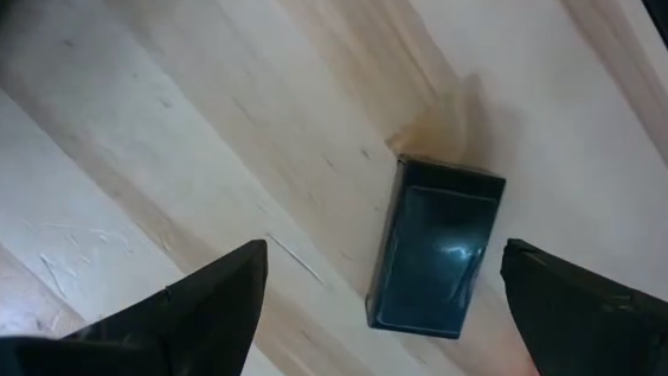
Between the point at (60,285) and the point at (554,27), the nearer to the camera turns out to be the point at (554,27).
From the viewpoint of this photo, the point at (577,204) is 5.6 in away.
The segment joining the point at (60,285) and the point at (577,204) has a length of 7.9 in.
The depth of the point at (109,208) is 5.6 in.
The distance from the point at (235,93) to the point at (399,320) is 3.9 in.
